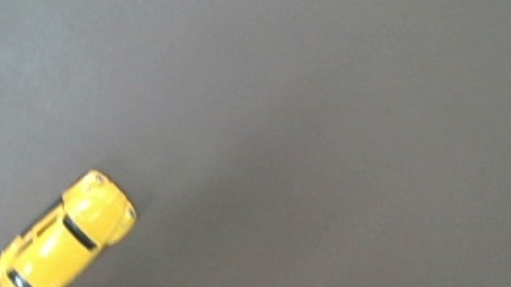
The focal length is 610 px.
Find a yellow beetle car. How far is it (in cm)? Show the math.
Location: (91, 217)
Endpoints: (36, 220), (83, 271)
Apparent size = √((83 - 36)² + (271 - 220)²) = 69 px
True size ≈ 4.7 cm
Depth = focal length · true size / apparent size = 610 · 4.7 / 69 = 41.6 cm
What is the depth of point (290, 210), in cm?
44.6
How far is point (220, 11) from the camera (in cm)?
41.6
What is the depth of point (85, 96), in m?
0.412
